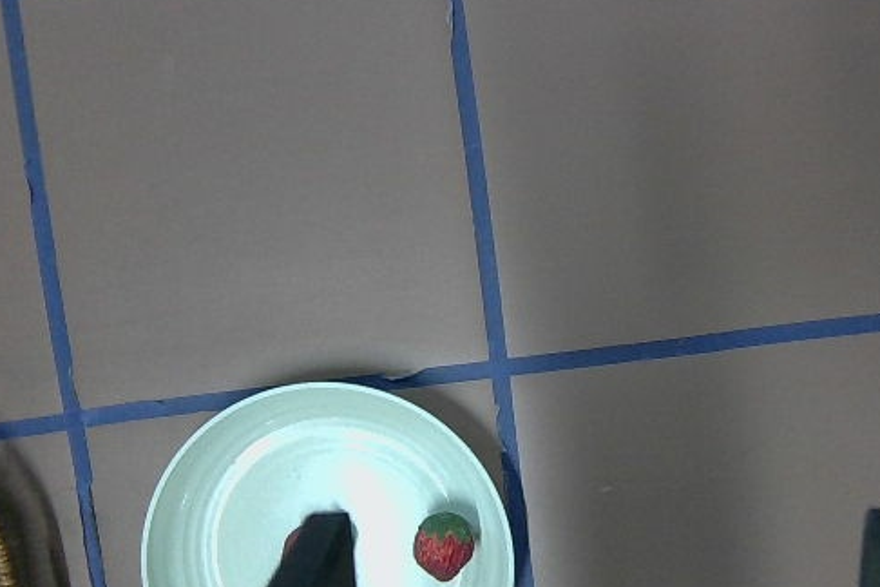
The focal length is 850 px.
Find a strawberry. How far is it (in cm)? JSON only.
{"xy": [444, 542], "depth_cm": 43.7}
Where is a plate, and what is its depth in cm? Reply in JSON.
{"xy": [296, 452], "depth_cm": 45.8}
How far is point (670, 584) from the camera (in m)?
0.467
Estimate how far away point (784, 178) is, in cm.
45.1
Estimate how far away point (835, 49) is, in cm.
44.6
